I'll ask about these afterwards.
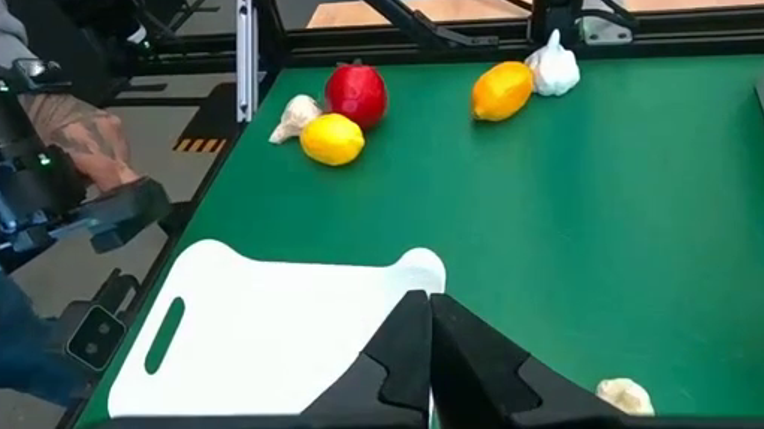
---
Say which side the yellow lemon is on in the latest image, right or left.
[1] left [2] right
[2] right
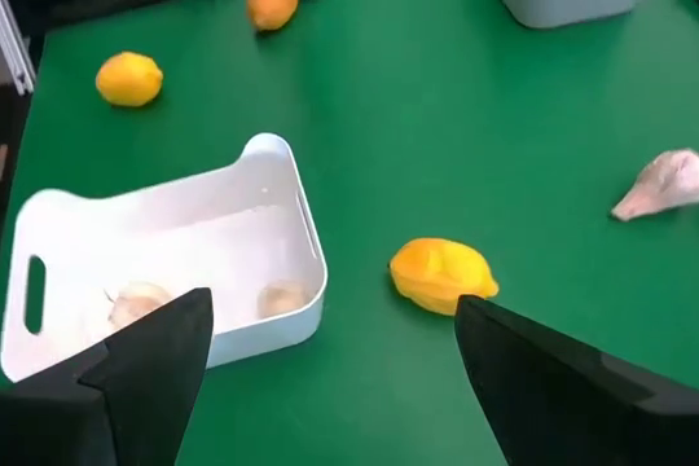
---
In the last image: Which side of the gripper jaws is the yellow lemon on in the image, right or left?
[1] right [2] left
[2] left
